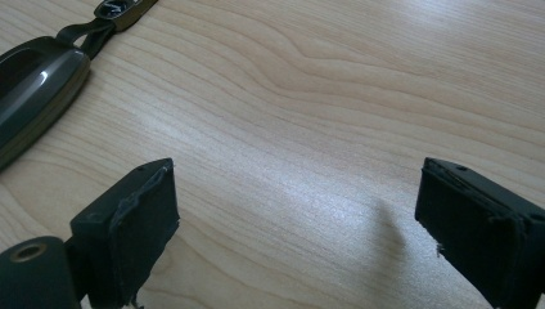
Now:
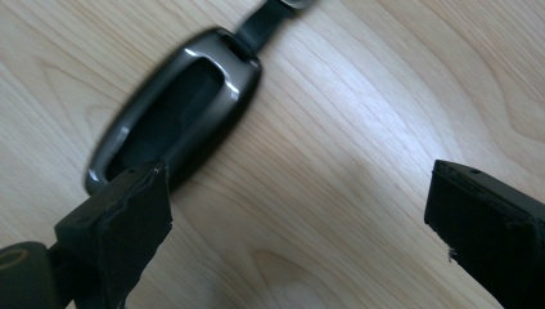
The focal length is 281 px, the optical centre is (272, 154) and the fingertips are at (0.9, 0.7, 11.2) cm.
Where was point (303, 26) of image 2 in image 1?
[129, 36]
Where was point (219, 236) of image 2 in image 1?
[47, 205]
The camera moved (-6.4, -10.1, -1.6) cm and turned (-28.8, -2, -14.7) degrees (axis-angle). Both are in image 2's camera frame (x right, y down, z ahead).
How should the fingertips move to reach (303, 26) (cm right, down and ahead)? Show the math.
Same point in image 1: (129, 36)
Lens distortion: small
With the camera's turn undone = (129, 36) rotated by (28.8, 2, 14.7) degrees = (145, -253)
Shift in y = -253 − 26 = -279 px
Pixels from centre = -253 − 154 = -407 px
Depth = (focal length × move down − pixels from centre × move ahead) ÷ shift = (281 × (-10.1) − (-407) × (-1.6)) ÷ (-279) = (-2838.1 − 651.2) ÷ (-279) = -3489.3 ÷ (-279) = 12.5 cm
Right of the camera = (x − centre x) × depth ÷ focal length = (303 − 272) × 12.5 ÷ 281 = 1.4 cm
Down from the camera = (y − centre y) × depth ÷ focal length = (26 − 154) × 12.5 ÷ 281 = -5.7 cm
From the fingertips = (right, down, depth) − fingertips = (1.4, -5.7, 12.5) − (0.9, 0.7, 11.2) = (0.5, -6.4, 1.3) cm
Would the fingertips close on that exact spot? no
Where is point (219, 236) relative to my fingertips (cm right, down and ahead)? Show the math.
Same point in image 1: (47, 205)
Lens distortion: small
With the camera's turn undone = (47, 205) rotated by (28.8, 2, 14.7) degrees = (56, -1)
Shift in y = -1 − 236 = -237 px
Pixels from centre = -1 − 154 = -155 px
Depth = (focal length × move down − pixels from centre × move ahead) ÷ shift = (281 × (-10.1) − (-155) × (-1.6)) ÷ (-237) = (-2838.1 − 248) ÷ (-237) = -3086.1 ÷ (-237) = 13.0 cm
Right of the camera = (x − centre x) × depth ÷ focal length = (219 − 272) × 13.0 ÷ 281 = -2.5 cm
Down from the camera = (y − centre y) × depth ÷ focal length = (236 − 154) × 13.0 ÷ 281 = 3.8 cm
From the fingertips = (right, down, depth) − fingertips = (-2.5, 3.8, 13.0) − (0.9, 0.7, 11.2) = (-3.4, 3.1, 1.8) cm
Would the fingertips close on that exact spot? no
